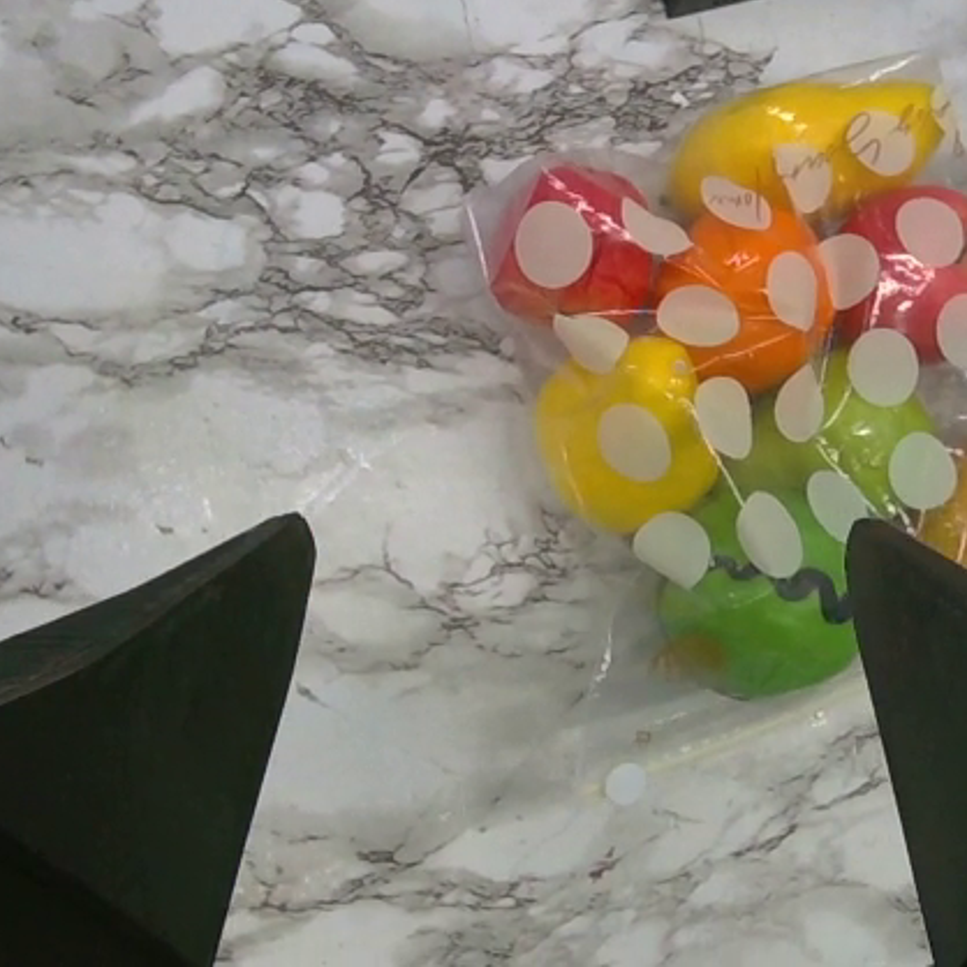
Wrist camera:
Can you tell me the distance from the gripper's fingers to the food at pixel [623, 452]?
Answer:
0.171m.
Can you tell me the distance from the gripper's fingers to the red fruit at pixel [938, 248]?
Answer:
0.259m.
